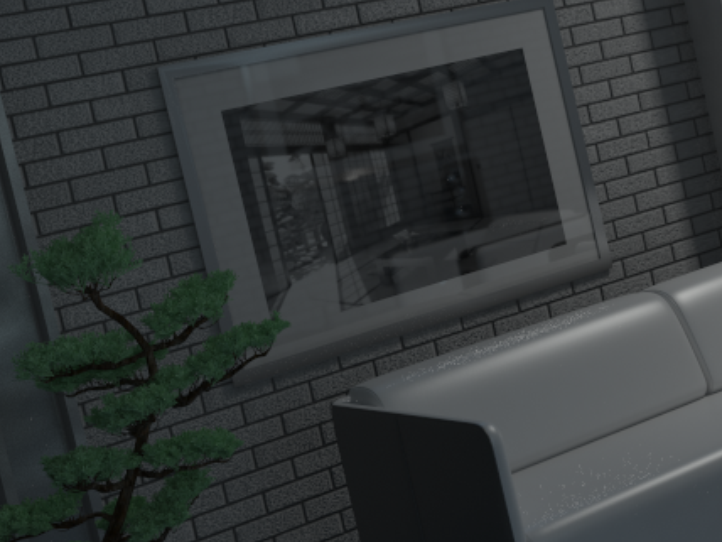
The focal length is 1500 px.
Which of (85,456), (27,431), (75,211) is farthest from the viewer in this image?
(75,211)

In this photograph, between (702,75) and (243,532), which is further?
(702,75)

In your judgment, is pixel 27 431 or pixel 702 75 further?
pixel 702 75

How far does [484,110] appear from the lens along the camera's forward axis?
513 centimetres

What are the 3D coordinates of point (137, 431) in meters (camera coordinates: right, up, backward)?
(-0.48, -0.35, -3.34)

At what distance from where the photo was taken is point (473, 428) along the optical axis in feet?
11.7

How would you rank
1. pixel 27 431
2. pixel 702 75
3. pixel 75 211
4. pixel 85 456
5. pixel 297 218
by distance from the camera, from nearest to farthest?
pixel 85 456
pixel 27 431
pixel 75 211
pixel 297 218
pixel 702 75

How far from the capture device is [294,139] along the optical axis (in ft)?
15.8

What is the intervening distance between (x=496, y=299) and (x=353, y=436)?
3.68 feet

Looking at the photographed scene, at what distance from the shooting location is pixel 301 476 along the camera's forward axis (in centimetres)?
482

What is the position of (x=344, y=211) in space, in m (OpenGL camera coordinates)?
(-0.05, 0.19, -4.89)

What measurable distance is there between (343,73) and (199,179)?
61cm

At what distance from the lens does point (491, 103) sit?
16.9 ft

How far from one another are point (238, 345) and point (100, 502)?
1.12 m

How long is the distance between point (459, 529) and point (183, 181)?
1.51 metres

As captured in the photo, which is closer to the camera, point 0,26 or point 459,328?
point 0,26

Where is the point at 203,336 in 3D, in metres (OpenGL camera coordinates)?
(-0.48, -0.20, -4.68)

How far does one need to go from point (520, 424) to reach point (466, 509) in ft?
1.94

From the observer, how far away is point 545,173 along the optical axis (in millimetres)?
5233

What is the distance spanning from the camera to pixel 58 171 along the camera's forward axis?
4.49 m

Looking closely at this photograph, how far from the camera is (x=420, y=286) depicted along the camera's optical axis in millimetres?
5004

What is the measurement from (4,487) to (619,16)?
2.74 m

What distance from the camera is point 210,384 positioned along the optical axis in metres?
3.29
